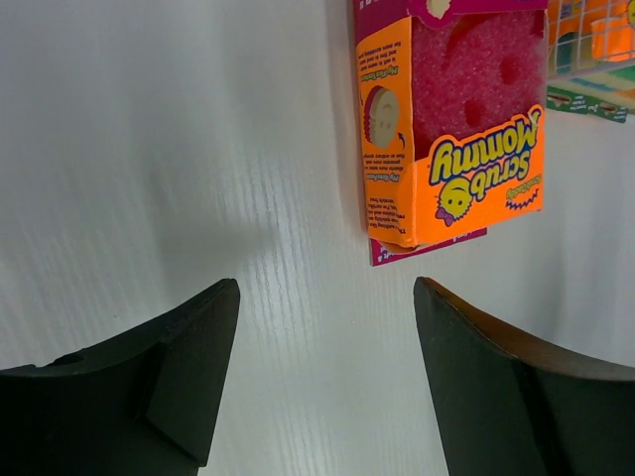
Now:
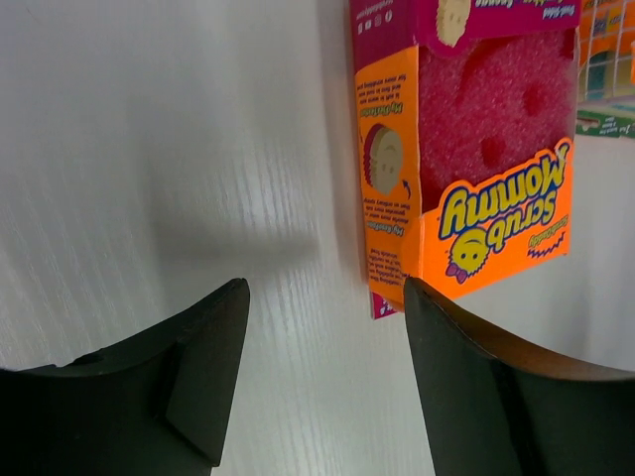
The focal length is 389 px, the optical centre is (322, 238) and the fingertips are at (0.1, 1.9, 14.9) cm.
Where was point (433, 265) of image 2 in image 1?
[424, 207]
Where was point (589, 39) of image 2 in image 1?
[557, 21]
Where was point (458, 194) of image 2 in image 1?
[445, 146]
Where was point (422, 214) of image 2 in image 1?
[414, 161]
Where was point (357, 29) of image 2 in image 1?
[359, 5]
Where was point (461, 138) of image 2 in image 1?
[447, 98]
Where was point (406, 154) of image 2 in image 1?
[401, 110]
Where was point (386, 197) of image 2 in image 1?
[383, 150]
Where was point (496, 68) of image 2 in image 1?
[476, 41]
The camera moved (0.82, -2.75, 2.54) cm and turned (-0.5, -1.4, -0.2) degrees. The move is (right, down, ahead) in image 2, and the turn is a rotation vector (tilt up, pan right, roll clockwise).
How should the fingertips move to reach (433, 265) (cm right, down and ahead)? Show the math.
Match in image 1: (424, 207)
Lens distortion: small
With the camera's turn undone = (424, 207) rotated by (0.5, 1.4, 0.2) degrees = (434, 204)
Shift in y = 204 − 265 = -61 px
Pixels from centre = 204 − 238 = -34 px
Depth = (focal length × move down − pixels from centre × move ahead) ÷ shift = (389 × (-2.75) − (-34) × 2.54) ÷ (-61) = (-1069.75 − (-86.36)) ÷ (-61) = -983.39 ÷ (-61) = 16.1 cm
Right of the camera = (x − centre x) × depth ÷ focal length = (433 − 322) × 16.1 ÷ 389 = 4.6 cm
Down from the camera = (y − centre y) × depth ÷ focal length = (265 − 238) × 16.1 ÷ 389 = 1.1 cm
From the fingertips = (right, down, depth) − fingertips = (4.6, 1.1, 16.1) − (0.1, 1.9, 14.9) = (4.5, -0.8, 1.2) cm
Would the fingertips close on that exact spot? maybe
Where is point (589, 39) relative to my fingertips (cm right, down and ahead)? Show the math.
Match in image 1: (557, 21)
Lens distortion: small
With the camera's turn undone = (557, 21) rotated by (0.5, 1.4, 0.2) degrees = (572, 14)
Shift in y = 14 − 39 = -25 px
Pixels from centre = 14 − 238 = -224 px
Depth = (focal length × move down − pixels from centre × move ahead) ÷ shift = (389 × (-2.75) − (-224) × 2.54) ÷ (-25) = (-1069.75 − (-568.96)) ÷ (-25) = -500.79 ÷ (-25) = 20.0 cm
Right of the camera ≈ 13.9 cm
Down from the camera ≈ -10.4 cm
From the fingertips = (right, down, depth) − fingertips = (13.9, -10.4, 20.0) − (0.1, 1.9, 14.9) = (13.8, -12.3, 5.1) cm
Would the fingertips close on that exact spot? no
